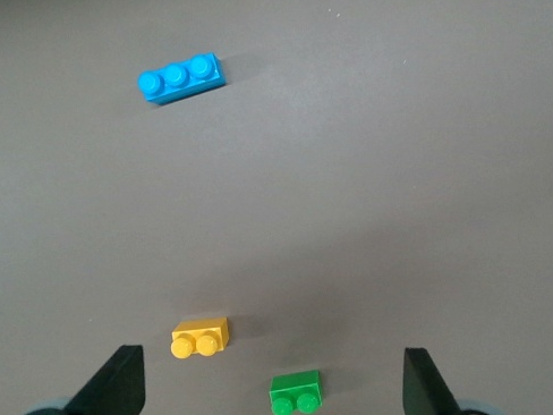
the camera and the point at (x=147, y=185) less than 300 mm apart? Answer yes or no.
no
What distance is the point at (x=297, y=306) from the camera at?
58.3 cm
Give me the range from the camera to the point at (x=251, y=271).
58.4 cm
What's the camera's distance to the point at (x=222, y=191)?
57.5 cm
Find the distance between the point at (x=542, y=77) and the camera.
52.2 cm
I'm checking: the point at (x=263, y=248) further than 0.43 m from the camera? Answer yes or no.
yes
